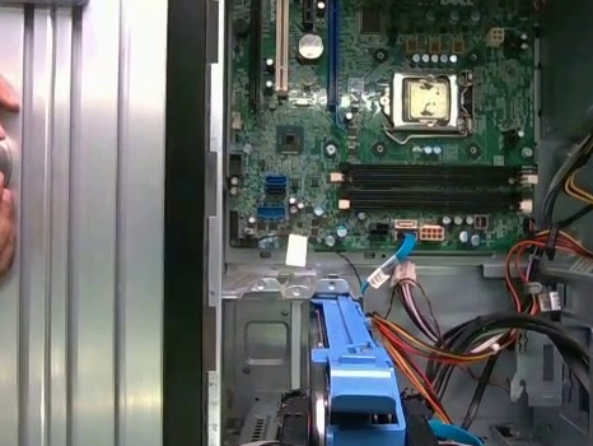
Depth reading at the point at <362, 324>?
about 0.196 metres
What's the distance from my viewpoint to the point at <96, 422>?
about 0.425 metres
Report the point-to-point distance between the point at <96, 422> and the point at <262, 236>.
about 0.211 metres
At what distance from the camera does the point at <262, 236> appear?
about 0.405 metres
